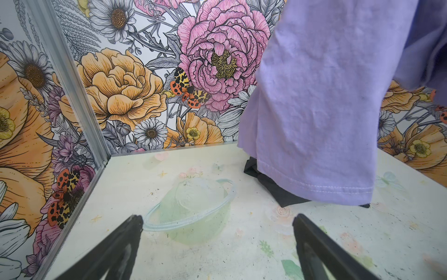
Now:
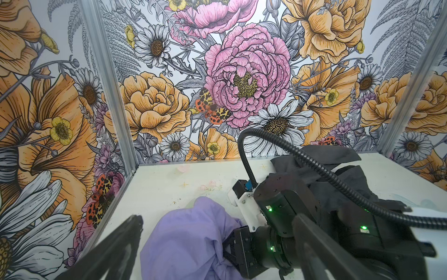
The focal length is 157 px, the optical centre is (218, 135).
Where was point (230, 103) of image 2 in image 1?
[209, 84]
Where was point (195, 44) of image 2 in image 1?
[166, 15]
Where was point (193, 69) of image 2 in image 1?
[164, 46]
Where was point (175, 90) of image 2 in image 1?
[146, 70]
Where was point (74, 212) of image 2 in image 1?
[29, 216]
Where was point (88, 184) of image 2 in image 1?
[46, 182]
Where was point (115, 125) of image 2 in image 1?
[76, 112]
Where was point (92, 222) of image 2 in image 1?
[56, 222]
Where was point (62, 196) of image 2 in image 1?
[9, 199]
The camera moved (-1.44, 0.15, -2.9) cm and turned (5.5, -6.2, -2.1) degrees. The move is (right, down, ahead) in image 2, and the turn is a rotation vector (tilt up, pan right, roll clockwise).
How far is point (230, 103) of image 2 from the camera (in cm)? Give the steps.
Same point in image 1: (209, 84)
Lens distortion: small
Without the rotation = (209, 84) rotated by (-5.5, 6.2, 2.1) degrees = (228, 100)
Disparity in y = 100 - 103 = -3 px, too small to triangulate
Estimated depth ≈ 63.6 cm
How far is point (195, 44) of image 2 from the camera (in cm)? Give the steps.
Same point in image 1: (166, 15)
Lens distortion: small, but non-square pixels can throw off triangulation
Estimated depth ≈ 54.4 cm
